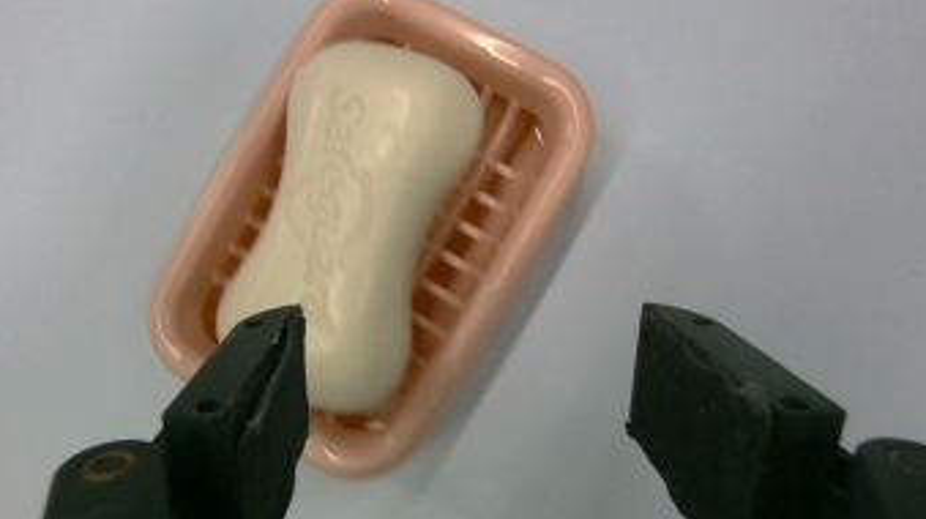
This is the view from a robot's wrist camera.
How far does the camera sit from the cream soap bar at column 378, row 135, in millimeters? 144 mm
